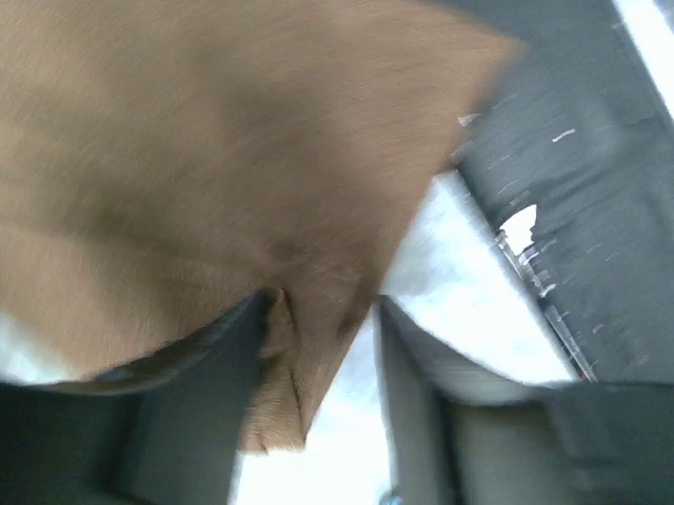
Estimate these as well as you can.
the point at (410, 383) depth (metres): 0.103
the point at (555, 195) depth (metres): 0.139
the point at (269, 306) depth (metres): 0.149
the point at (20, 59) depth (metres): 0.131
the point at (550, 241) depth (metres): 0.145
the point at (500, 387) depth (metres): 0.069
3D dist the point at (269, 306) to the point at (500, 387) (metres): 0.095
